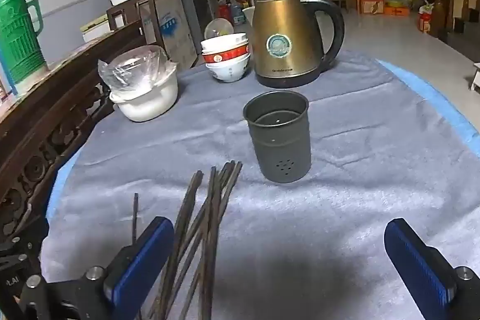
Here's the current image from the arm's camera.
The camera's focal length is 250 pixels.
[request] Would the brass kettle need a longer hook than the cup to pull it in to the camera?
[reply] Yes
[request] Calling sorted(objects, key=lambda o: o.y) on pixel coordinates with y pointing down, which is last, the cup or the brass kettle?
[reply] The cup
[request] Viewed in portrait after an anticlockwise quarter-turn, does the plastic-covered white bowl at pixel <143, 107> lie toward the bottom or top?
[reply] Bottom
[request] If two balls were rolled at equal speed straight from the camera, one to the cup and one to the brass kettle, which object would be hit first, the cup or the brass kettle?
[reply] The cup
